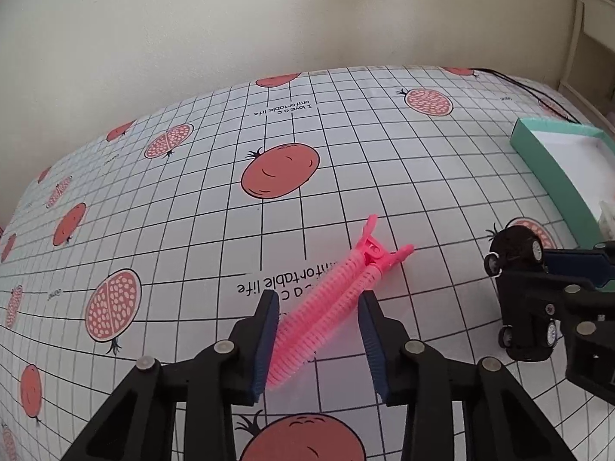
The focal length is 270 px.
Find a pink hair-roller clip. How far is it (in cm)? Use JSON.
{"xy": [304, 329], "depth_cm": 12.1}
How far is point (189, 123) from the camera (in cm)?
29.8
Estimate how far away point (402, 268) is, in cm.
15.5
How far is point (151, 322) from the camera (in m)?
0.150
